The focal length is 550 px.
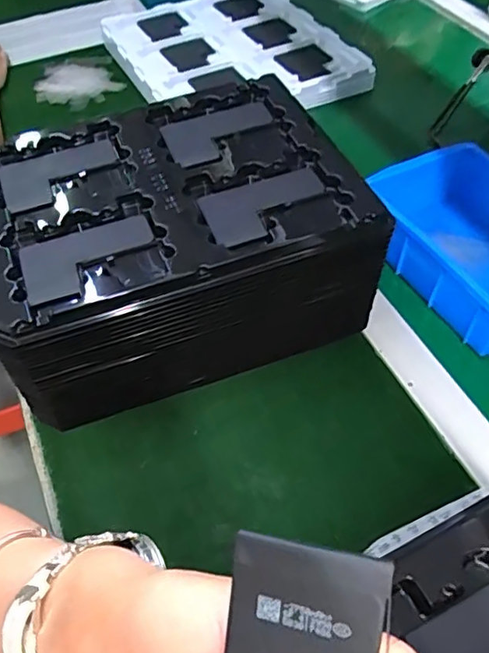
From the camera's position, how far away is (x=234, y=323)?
16.73 inches

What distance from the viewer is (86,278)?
0.37 metres

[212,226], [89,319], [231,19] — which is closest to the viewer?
[89,319]

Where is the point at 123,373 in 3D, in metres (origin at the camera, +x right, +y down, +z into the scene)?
(-0.093, 0.036, 0.420)

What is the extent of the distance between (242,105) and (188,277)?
211 millimetres

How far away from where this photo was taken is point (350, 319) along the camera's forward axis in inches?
18.94

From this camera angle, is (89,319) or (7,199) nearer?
(89,319)

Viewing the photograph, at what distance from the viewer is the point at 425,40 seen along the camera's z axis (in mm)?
1092

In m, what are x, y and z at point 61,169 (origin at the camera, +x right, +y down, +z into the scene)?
(-0.149, -0.128, 0.452)

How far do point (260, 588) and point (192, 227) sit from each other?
0.30 meters

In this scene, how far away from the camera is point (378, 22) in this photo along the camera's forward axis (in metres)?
0.96

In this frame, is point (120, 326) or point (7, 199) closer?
point (120, 326)

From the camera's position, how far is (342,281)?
1.419 ft

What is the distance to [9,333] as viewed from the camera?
347 millimetres

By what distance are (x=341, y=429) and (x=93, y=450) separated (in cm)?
20.0

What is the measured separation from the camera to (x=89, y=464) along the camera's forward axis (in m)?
0.43

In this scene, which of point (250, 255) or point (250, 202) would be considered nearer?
point (250, 255)

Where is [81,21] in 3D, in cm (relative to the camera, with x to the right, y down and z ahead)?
(-27.8, -51.9, 95.7)

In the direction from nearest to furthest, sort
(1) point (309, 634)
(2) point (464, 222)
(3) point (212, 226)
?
(1) point (309, 634) → (3) point (212, 226) → (2) point (464, 222)

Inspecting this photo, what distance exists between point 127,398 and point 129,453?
0.04 m

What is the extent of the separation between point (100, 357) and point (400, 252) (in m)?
0.29

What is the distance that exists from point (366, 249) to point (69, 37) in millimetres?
757

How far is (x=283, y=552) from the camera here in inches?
5.30
